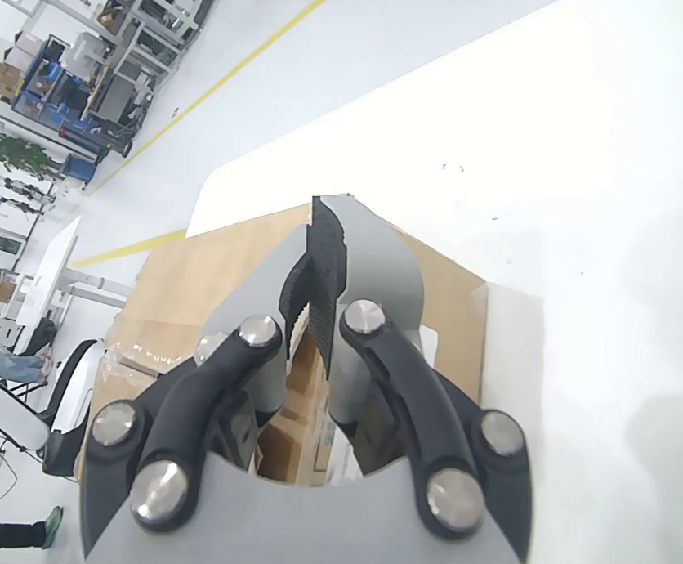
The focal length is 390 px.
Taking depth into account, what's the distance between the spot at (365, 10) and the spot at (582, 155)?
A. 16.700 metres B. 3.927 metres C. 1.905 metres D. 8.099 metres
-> C
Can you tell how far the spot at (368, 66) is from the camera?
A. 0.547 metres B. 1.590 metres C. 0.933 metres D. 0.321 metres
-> B
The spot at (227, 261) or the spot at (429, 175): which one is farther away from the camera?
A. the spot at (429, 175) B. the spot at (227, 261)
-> A
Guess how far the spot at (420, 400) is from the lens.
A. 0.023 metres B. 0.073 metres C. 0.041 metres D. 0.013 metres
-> B
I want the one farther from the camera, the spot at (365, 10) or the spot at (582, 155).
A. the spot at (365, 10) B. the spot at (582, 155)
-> A
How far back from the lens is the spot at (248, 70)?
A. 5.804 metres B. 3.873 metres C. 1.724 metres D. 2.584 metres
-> D
